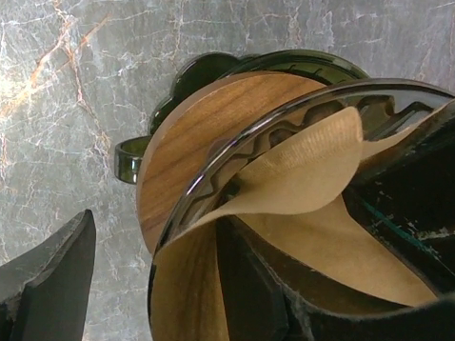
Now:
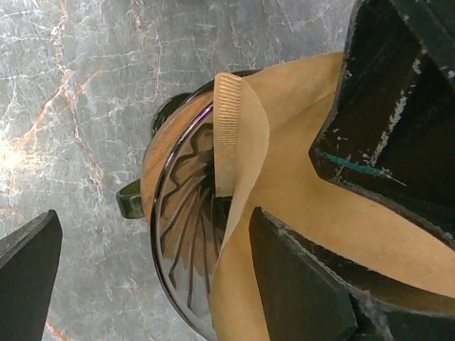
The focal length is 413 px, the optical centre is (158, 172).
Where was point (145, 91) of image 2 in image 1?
[163, 46]
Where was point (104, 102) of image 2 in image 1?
[113, 58]
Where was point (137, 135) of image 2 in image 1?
[151, 99]
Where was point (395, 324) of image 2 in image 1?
on the gripper
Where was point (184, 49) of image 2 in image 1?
out of view
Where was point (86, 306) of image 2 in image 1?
hidden
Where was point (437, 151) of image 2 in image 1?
moved
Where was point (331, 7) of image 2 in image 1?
out of view
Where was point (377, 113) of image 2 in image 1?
moved
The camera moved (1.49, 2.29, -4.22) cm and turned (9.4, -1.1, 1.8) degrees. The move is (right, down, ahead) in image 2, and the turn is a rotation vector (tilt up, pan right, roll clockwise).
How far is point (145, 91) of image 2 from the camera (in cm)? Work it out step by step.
In image 1: (163, 46)
Lens distortion: small
With the camera's turn undone = (163, 46) rotated by (-9.4, 1.1, -1.8) degrees = (168, 117)
Parallax in y = 117 − 91 = 26 px
Pixels from centre = 117 − 172 = -55 px
Depth = (focal length × move down − pixels from centre × move ahead) ÷ parallax = (413 × 2.29 − (-55) × (-4.22)) ÷ 26 = (945.77 − 232.1) ÷ 26 = 713.67 ÷ 26 = 27.4 cm
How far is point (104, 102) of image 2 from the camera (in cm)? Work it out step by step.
In image 1: (113, 58)
Lens distortion: small
With the camera's turn undone = (113, 58) rotated by (-9.4, 1.1, -1.8) degrees = (120, 130)
Parallax in y = 130 − 102 = 28 px
Pixels from centre = 130 − 172 = -42 px
Depth = (focal length × move down − pixels from centre × move ahead) ÷ parallax = (413 × 2.29 − (-42) × (-4.22)) ÷ 28 = (945.77 − 177.24) ÷ 28 = 768.53 ÷ 28 = 27.4 cm
